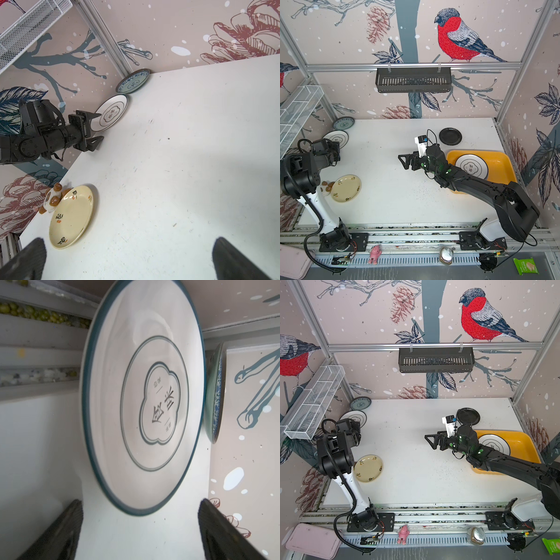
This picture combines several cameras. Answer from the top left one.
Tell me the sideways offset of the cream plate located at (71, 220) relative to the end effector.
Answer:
5.8 inches left.
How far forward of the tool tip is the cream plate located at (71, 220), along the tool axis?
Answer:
10.1 inches.
